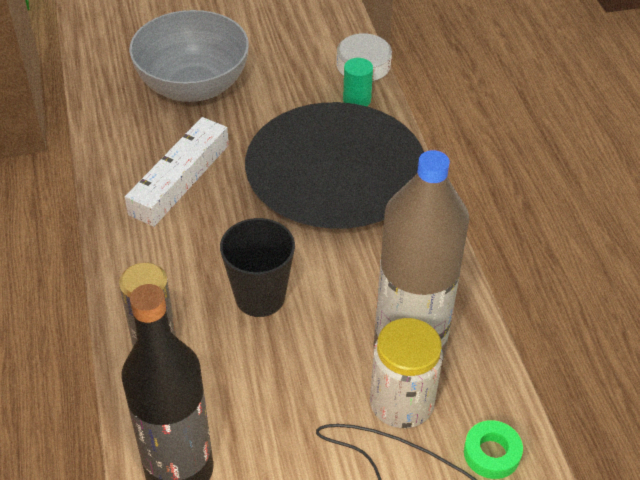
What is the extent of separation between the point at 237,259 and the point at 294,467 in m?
0.275

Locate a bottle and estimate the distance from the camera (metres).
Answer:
(422, 249), 1.024 metres

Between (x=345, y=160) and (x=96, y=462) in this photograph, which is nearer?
(x=345, y=160)

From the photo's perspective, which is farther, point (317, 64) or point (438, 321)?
point (317, 64)

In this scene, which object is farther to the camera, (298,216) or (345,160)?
(345,160)

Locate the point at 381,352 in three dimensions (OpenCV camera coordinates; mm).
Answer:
(66, 120, 1072)

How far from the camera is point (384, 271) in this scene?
109.2cm

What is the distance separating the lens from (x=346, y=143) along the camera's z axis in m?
1.457

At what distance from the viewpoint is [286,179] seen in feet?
4.613

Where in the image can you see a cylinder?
(358, 81)

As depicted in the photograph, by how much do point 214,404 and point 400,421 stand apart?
0.216m

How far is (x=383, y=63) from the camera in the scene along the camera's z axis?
5.043 feet

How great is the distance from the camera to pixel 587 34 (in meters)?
2.896

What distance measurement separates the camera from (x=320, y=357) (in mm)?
1211

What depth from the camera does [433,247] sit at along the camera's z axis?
3.350ft

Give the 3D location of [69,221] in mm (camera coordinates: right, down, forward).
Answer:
(-594, -44, 2387)

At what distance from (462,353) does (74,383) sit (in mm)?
1113

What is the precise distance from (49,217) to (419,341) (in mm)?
1521

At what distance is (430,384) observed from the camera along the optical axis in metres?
1.089
